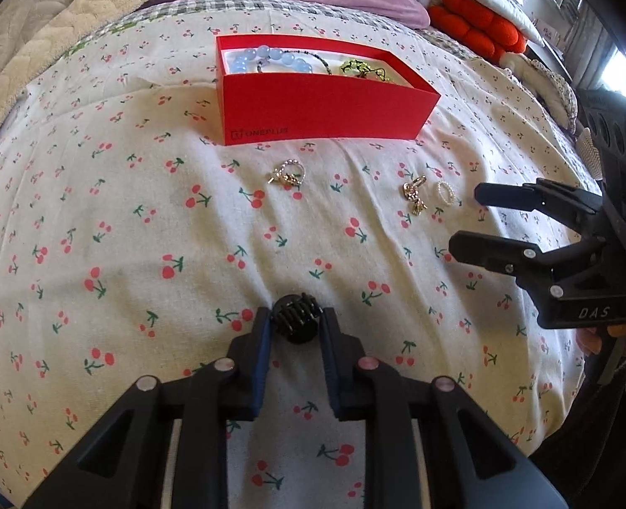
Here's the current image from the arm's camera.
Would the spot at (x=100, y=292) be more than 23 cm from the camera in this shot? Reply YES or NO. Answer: NO
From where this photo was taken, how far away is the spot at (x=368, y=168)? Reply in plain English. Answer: From the viewpoint of this photo, the spot at (x=368, y=168) is 17.8 cm away.
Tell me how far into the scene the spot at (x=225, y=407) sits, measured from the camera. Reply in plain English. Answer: The camera sees the spot at (x=225, y=407) at a depth of 6.1 cm.
